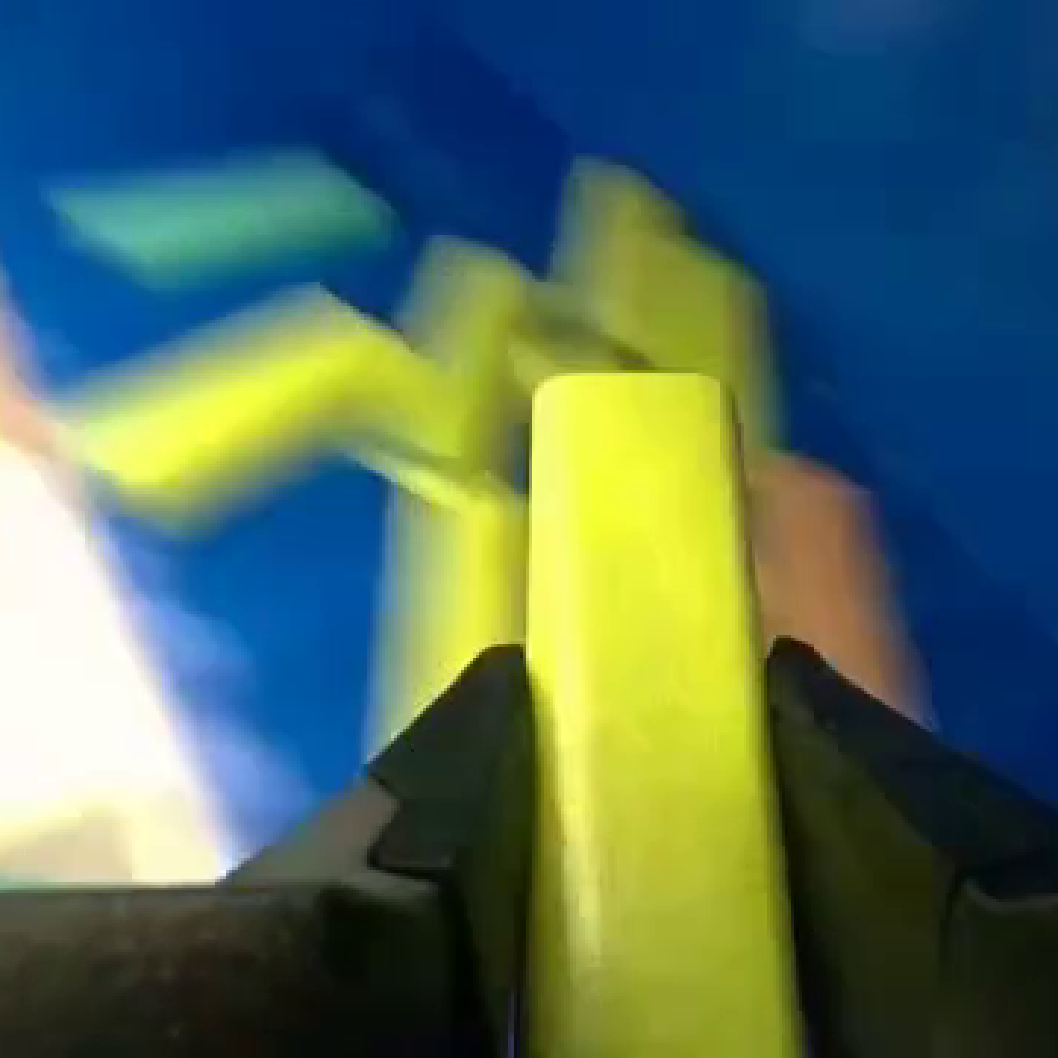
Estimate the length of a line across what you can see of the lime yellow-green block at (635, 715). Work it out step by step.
Physical size: about 2.2 cm
Edge pixels: (536, 715), (765, 715)
Apparent size = 765 - 536 = 229 px
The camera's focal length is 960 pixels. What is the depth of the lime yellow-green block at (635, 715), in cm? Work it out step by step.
Depth = focal length * physical size / apparent size = 960 * 2.2 / 229 = 9.2 cm
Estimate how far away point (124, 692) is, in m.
0.21
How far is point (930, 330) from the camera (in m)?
0.26
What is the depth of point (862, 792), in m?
0.07
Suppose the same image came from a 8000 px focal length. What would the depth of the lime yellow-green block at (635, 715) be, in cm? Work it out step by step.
Depth = focal length * physical size / apparent size = 8000 * 2.2 / 229 = 76.9 cm
